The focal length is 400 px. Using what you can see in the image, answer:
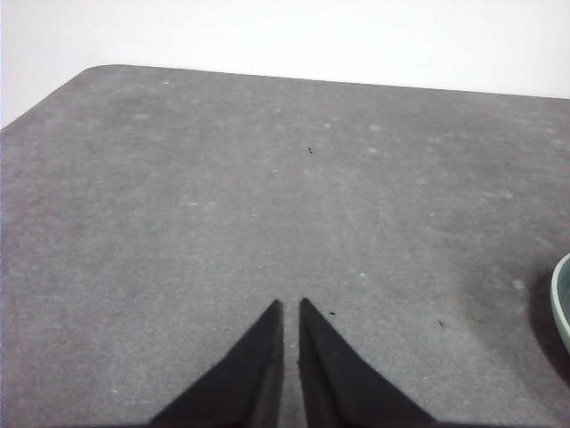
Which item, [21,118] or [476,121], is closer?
[21,118]

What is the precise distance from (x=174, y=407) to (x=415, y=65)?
0.730 metres

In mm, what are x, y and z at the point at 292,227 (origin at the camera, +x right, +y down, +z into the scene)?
(1, 11, 345)

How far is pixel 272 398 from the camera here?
0.321 ft

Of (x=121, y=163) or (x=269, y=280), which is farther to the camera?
(x=121, y=163)

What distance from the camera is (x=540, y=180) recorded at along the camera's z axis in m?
0.458

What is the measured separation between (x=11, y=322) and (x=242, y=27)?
559mm

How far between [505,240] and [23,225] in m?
0.398

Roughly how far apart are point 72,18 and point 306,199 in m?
0.527

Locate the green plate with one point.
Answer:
(563, 299)

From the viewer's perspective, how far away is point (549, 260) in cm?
33.7

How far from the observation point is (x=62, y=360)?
0.224 meters

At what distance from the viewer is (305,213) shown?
36.3cm

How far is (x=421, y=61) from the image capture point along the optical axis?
0.695 metres

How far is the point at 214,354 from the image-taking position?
0.773 ft

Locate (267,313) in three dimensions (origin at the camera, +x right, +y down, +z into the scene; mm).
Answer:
(-7, 27, 111)

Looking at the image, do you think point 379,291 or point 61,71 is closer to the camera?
point 379,291

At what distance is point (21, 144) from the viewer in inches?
16.61
